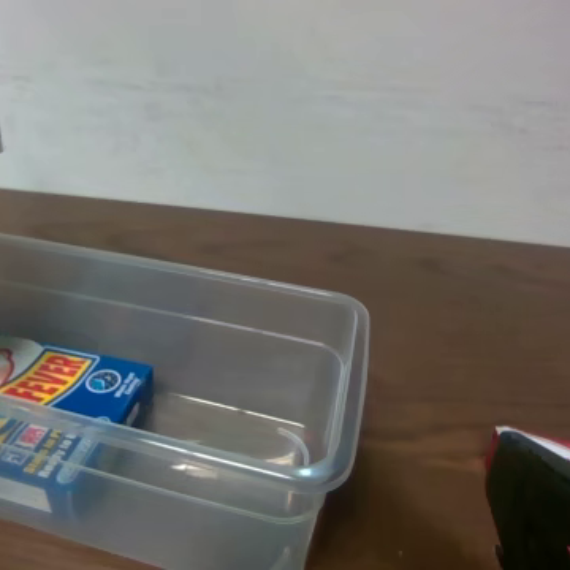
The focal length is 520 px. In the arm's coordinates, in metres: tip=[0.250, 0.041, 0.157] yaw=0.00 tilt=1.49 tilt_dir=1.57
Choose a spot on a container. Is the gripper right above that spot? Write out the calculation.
Container: at (214, 483)
Spot straight below the gripper: below the picture
Error right in the picture ≈ -0.009 m
Error up in the picture ≈ 0.068 m
Picture right, in the arm's axes = (cos(yaw), sin(yaw)) = (cos(0.00), sin(0.00)) = (1.000, 0.000)
Picture up, in the arm's axes = (-sin(yaw), cos(yaw)) = (0.000, 1.000)
Move = error right × picture right + error up × picture up = -0.009 × (1.000, 0.000) + 0.068 × (0.000, 1.000) = (-0.009, 0.068) m
Goal = tip + move = (0.250, 0.041) + (-0.009, 0.068) = (0.241, 0.109) m
Length of the move = √((-0.009)² + 0.068²) = 0.069 m
Lined up (within 0.02 m)? 0.069 ≥ 0.02, so no
